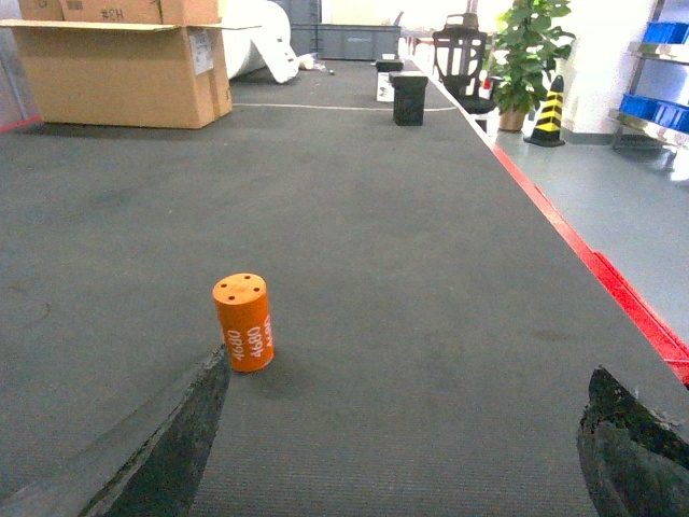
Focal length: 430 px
Q: Are the camera and the spot at pixel (112, 325) separated by more than 800 millimetres?
A: no
Q: Estimate how far from the lens the spot at pixel (457, 212) is. A rough figure will do. Write numbers in words.
A: seven hundred thirty-one millimetres
Q: Which sits further from the lens, the spot at pixel (355, 361) or the spot at pixel (64, 178)?
A: the spot at pixel (64, 178)
Q: The spot at pixel (334, 165) and the spot at pixel (360, 429): which one is nearer to the camera?
A: the spot at pixel (360, 429)
Q: Now find how far the spot at pixel (64, 178) is from the spot at pixel (334, 165). A rough figure will do. Write numbers in words.
A: five hundred thirty-three millimetres
Q: Depth reading at the spot at pixel (445, 377)? A rough figure will do. Write numbers in words.
A: three hundred ninety-eight millimetres
